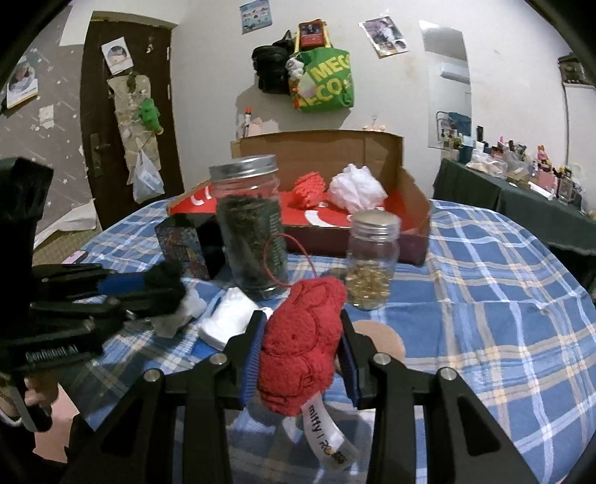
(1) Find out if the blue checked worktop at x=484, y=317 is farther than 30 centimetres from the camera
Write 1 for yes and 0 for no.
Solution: 0
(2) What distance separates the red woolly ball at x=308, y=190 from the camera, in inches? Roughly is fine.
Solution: 15 inches.
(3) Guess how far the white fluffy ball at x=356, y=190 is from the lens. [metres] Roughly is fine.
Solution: 0.36 metres.
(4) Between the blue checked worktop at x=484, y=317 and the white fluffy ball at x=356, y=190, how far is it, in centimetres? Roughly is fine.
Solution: 27 centimetres.
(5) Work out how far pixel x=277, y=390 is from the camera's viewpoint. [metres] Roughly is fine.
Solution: 0.08 metres.
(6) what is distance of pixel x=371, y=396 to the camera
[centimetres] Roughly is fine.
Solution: 6 centimetres.
